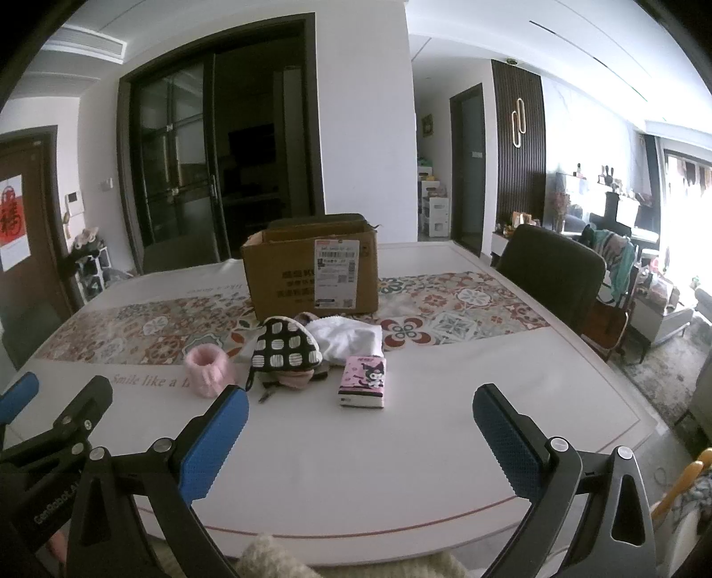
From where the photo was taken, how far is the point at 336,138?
142.9 cm

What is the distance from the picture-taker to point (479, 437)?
26.0 centimetres

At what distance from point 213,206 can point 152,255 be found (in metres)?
0.887

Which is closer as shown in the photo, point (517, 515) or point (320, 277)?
point (517, 515)

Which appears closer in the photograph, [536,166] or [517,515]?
[517,515]

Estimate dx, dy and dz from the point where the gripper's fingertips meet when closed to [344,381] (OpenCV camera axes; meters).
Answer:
(-0.020, 0.054, 0.192)

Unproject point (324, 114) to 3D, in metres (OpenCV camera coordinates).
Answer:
(-0.216, -1.147, 1.346)

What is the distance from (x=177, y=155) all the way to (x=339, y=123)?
118.0 cm

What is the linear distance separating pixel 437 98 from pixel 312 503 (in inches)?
176.32

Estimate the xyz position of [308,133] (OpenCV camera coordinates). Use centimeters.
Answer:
(-31.8, -105.8, 141.7)

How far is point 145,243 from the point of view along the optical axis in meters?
1.630

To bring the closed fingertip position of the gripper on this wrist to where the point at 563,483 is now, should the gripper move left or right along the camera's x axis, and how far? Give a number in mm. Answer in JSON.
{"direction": "right", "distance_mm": 52}

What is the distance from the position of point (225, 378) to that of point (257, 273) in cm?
19.6

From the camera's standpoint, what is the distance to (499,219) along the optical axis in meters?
2.511

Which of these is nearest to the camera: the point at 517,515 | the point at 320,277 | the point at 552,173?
the point at 517,515

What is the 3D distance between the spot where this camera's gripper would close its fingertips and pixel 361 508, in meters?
0.165

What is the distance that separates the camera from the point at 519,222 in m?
2.217

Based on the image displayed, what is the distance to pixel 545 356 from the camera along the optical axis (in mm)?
365

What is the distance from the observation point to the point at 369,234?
0.443 m

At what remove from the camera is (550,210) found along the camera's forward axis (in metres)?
2.431

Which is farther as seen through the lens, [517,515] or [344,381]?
[344,381]

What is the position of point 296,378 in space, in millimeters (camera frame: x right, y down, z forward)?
(-82, 93, 339)

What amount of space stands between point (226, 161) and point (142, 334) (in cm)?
153.6

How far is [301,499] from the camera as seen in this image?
0.687 feet

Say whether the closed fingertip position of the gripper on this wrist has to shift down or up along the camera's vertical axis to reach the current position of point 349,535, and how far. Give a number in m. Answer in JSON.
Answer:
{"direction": "down", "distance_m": 0.162}

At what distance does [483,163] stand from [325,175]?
82.42 inches

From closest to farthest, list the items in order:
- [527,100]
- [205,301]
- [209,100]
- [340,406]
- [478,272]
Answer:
[340,406] → [205,301] → [478,272] → [209,100] → [527,100]
